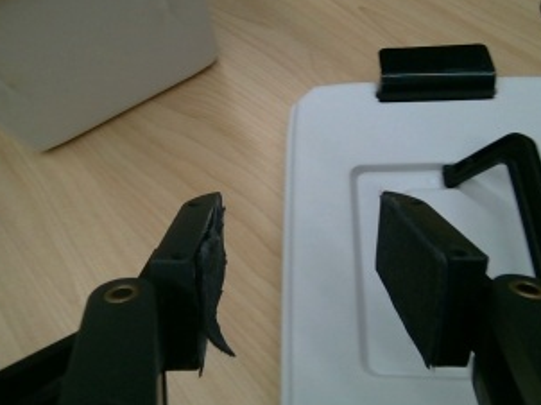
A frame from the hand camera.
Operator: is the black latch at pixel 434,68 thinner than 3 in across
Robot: Yes.
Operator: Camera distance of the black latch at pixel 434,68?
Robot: About 23.2 cm.
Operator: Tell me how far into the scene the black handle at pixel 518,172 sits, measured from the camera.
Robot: Around 15.1 cm.
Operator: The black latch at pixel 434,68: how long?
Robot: 6.5 cm, roughly.
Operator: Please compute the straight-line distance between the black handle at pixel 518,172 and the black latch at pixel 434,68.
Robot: approx 10.4 cm
